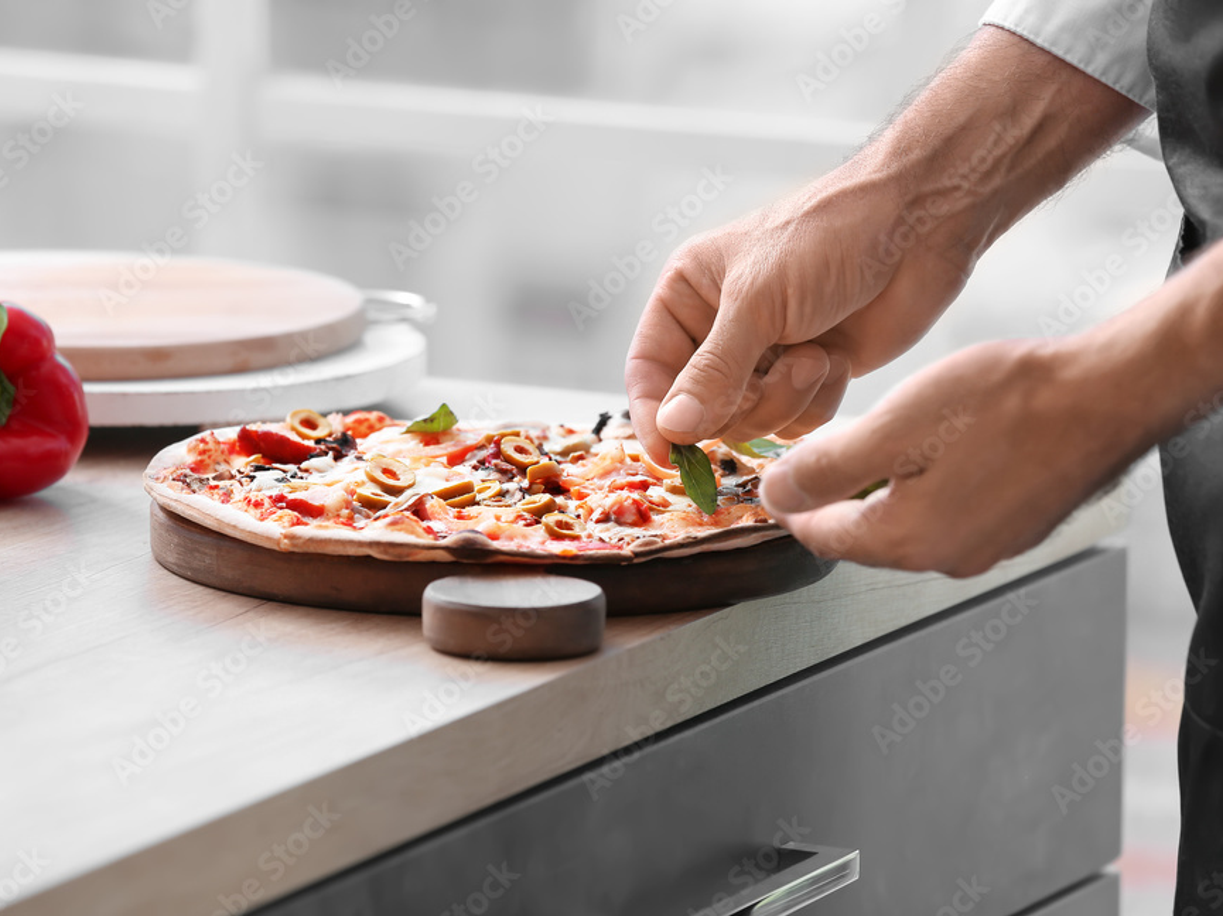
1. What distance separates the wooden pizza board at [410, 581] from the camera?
Roughly 103.0 cm.
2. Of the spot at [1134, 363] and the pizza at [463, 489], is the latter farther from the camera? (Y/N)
Y
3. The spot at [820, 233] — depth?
I'd say 114.8 cm.
